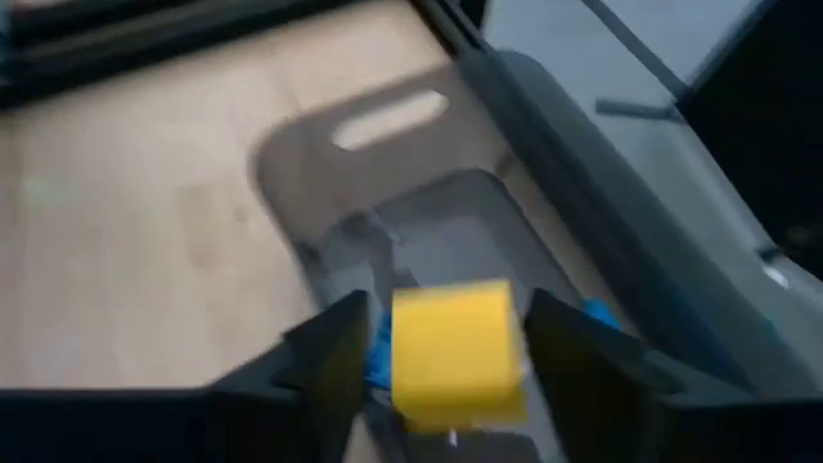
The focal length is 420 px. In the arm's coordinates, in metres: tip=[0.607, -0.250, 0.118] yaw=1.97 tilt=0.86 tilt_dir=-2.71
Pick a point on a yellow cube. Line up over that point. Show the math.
Yellow cube: at (458, 354)
Where the gripper would land: (453, 304)
Gap right in the picture: about 0.000 m
Gap up in the picture: about -0.014 m
Picture right, in the arm's axes = (cos(yaw), sin(yaw)) = (cos(1.97), sin(1.97)) = (-0.389, 0.921)
Picture up, in the arm's axes = (-sin(yaw), cos(yaw)) = (-0.921, -0.389)
Move = gap right * picture right + gap up * picture up = 0.000 * (-0.389, 0.921) + (-0.014) * (-0.921, -0.389) = (0.013, 0.005) m
Goal = tip + move = (0.607, -0.250) + (0.013, 0.005) = (0.620, -0.245) m
Length of the move = sqrt(0.013^2 + 0.005^2) = 0.014 m
Lined up to begin with (within 0.02 m)? 0.014 < 0.02, so yes
